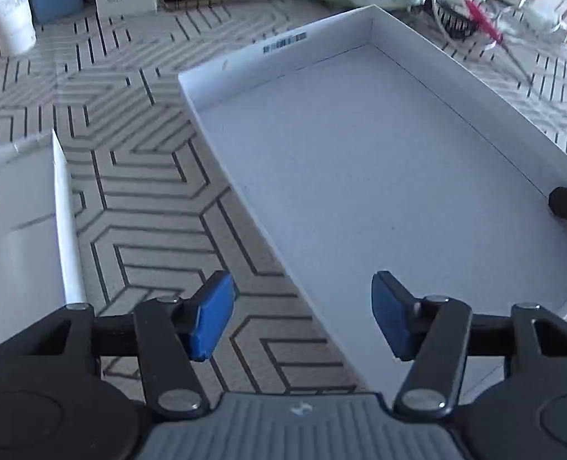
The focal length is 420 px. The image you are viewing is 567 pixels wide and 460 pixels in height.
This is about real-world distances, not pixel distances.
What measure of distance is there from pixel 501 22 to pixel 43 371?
59.7cm

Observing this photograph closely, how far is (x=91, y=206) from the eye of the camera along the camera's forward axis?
25.6 cm

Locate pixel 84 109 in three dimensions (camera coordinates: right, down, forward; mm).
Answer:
(-169, -98, 311)

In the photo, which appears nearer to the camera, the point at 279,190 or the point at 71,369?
the point at 71,369

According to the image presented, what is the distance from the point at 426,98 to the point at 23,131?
333 millimetres

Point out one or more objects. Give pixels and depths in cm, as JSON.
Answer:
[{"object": "shallow white box", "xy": [378, 173], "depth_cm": 25.7}]

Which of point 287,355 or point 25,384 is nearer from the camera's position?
point 25,384

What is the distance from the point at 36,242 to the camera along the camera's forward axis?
200 millimetres

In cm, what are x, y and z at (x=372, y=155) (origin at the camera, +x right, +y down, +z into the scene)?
(5.8, -4.9, 26.5)

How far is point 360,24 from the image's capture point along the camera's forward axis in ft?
1.006

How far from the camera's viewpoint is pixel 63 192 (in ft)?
0.751

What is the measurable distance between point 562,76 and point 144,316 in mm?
518

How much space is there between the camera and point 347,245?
0.236 meters

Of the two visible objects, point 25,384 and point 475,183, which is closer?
point 25,384

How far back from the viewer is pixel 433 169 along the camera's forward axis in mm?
257

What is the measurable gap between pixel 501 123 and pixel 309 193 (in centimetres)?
14.6

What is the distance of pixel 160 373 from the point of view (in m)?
0.072

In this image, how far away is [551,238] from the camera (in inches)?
8.86
